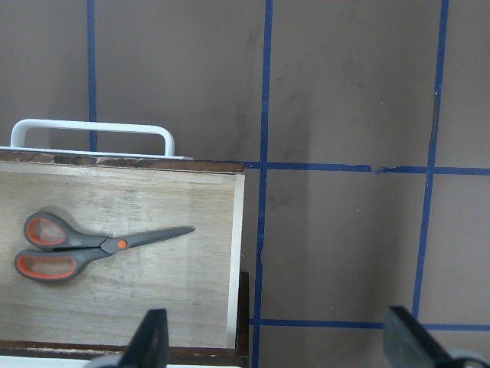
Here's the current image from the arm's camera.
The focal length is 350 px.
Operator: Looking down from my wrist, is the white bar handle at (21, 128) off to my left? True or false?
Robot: True.
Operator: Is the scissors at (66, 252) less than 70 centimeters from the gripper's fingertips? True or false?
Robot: True.
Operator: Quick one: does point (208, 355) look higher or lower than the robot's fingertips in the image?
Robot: Lower.
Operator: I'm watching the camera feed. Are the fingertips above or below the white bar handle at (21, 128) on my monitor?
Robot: Below.
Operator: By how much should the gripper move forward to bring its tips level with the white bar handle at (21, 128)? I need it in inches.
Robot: About 8.6 inches.
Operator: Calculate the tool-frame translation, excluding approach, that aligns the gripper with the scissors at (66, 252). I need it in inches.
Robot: Left: 8.2 inches, down: 1.4 inches.
